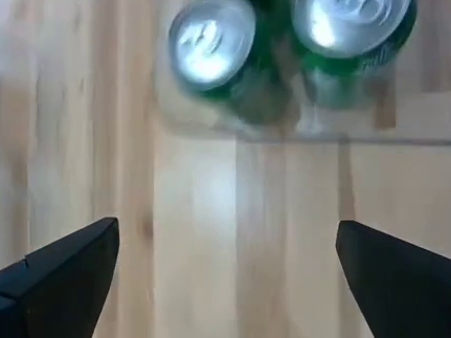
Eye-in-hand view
Is the green soda can at pixel 221,59 less than 8 inches from the gripper's fingertips? Return JSON.
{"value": true}
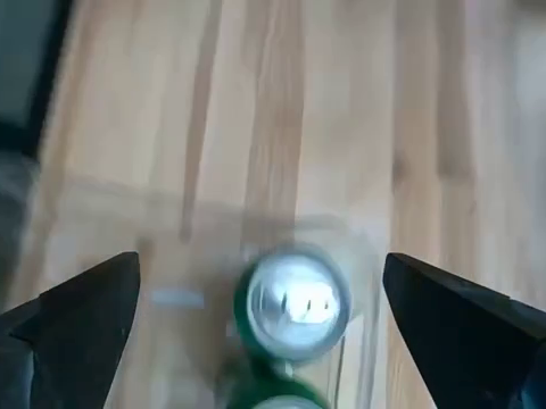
Is the green can at pixel 291,293 less than 5 inches from the gripper's fingertips? Return JSON.
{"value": true}
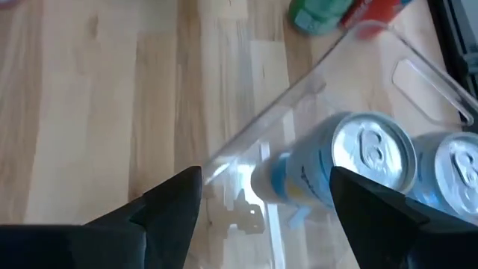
Is the red can at pixel 379,10 less than 5.4 inches from the gripper's fingertips? Return JSON.
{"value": false}
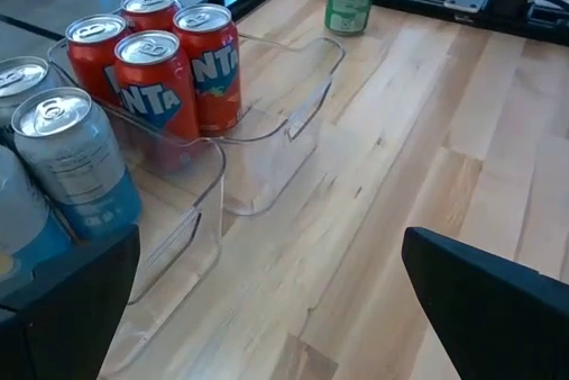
Is the red can at pixel 207,32 less than 21 inches from the gripper's fingertips? Return JSON.
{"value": true}
